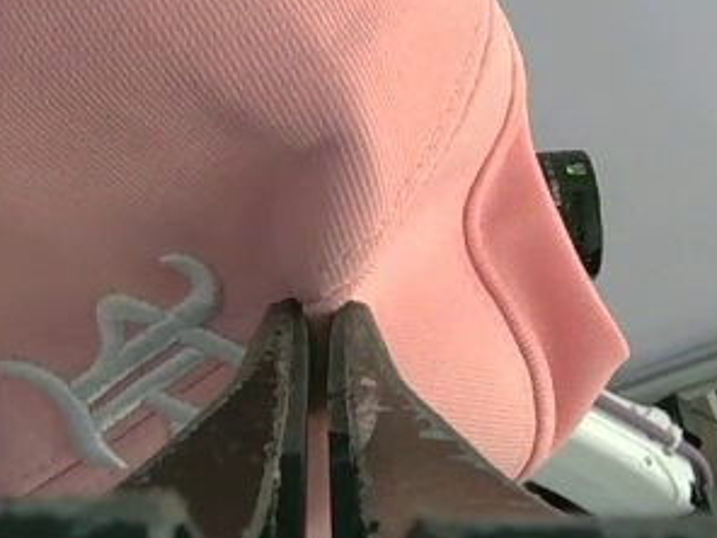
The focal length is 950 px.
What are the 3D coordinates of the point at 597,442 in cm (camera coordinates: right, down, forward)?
(12.8, 9.2, 52.2)

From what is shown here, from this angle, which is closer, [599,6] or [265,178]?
[265,178]

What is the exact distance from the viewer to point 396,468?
83 mm

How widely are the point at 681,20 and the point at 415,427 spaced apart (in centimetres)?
71.0

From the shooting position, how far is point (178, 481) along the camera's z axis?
7.9 cm

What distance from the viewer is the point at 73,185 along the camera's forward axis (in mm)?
139

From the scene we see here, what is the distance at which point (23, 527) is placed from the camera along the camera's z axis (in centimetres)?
3.4

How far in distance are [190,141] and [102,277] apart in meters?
0.03

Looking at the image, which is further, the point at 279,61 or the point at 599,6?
the point at 599,6

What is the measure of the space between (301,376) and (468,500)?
3.8cm

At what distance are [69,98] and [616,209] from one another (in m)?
0.75

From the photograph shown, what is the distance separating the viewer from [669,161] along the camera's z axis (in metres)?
0.80

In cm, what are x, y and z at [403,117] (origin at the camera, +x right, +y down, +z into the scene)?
(0.7, -2.2, 13.9)

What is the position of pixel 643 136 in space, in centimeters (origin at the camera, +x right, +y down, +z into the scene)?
(23.8, -11.1, 79.0)

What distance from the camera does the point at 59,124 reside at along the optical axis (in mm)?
135

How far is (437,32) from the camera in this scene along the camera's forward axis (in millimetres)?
143

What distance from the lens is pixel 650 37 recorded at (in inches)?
28.93

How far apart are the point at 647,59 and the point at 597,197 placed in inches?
15.57

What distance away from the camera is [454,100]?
14.8 centimetres
